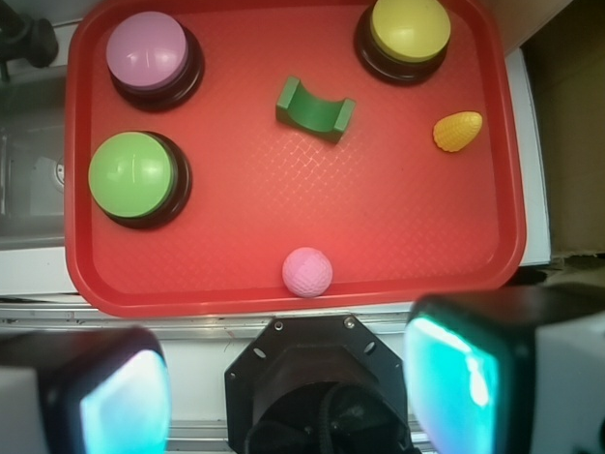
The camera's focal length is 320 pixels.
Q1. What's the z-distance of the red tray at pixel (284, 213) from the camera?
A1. It's about 11.5 inches away.

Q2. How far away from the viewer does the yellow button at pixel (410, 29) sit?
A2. Maybe 10.8 inches.

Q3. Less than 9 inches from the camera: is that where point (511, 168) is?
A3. no

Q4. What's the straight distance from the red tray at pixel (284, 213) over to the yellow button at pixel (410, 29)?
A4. They're about 7.7 inches apart.

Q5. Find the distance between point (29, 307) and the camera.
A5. Its depth is about 11.3 inches.

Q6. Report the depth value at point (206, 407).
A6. About 11.4 inches.

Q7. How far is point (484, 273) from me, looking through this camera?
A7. Somewhere near 11.5 inches.

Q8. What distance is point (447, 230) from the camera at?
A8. Somewhere near 11.8 inches.

